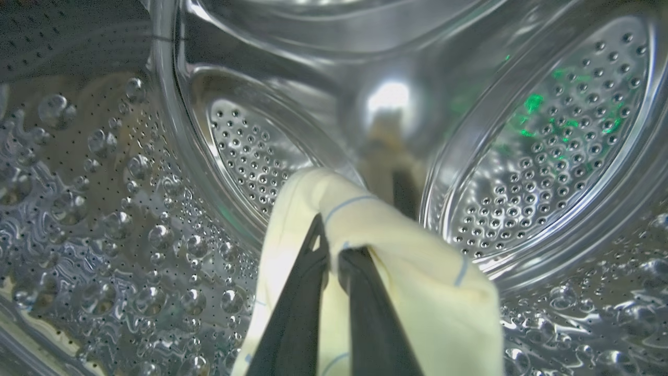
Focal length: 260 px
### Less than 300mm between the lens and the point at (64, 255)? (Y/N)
Y

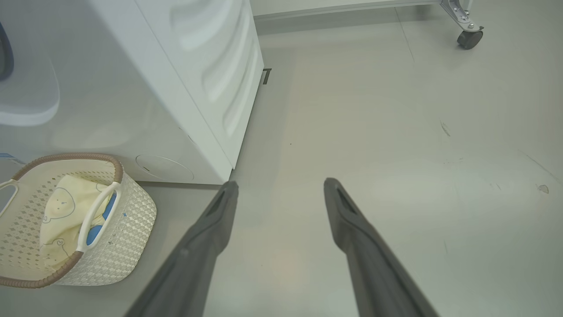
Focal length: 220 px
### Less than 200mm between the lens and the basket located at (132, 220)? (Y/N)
N

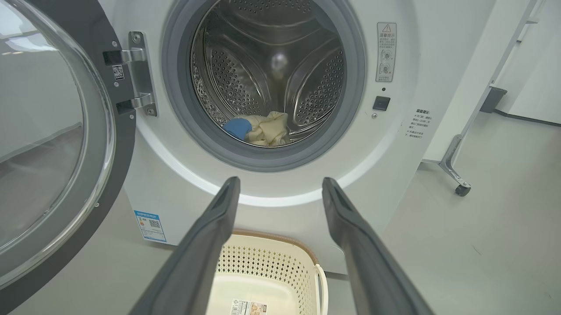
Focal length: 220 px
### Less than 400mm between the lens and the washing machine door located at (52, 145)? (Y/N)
Y

